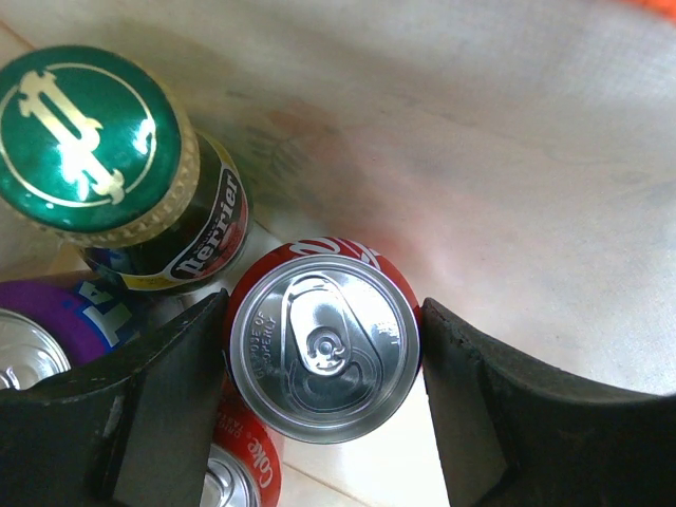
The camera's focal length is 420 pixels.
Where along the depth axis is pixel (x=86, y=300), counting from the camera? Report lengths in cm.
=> 13.9 cm
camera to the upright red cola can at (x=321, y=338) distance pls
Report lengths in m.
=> 0.115 m
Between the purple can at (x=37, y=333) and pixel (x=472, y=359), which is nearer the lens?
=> pixel (x=472, y=359)
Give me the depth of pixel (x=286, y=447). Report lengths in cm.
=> 24.3 cm
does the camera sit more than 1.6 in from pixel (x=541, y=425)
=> yes
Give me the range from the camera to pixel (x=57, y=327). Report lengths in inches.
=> 5.0 in
